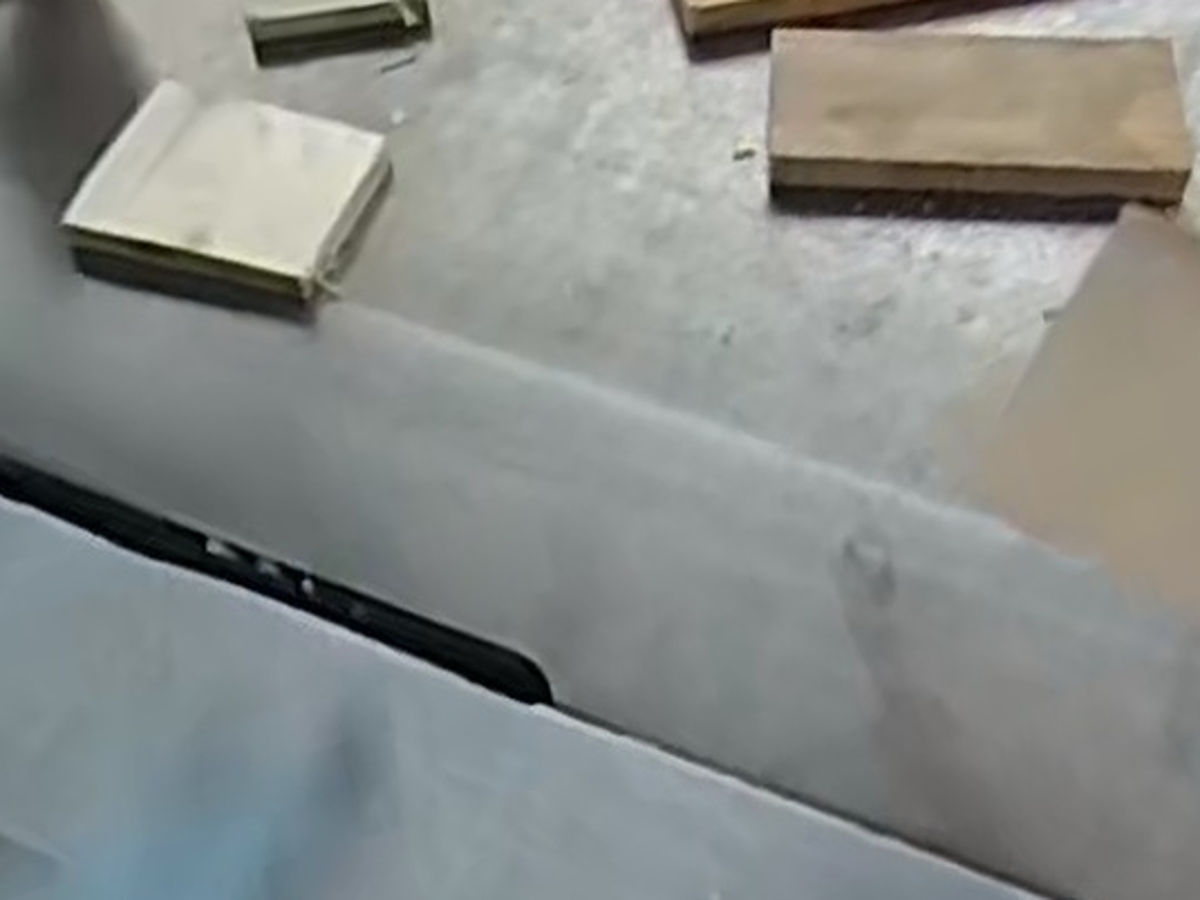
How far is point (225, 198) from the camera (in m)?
0.562
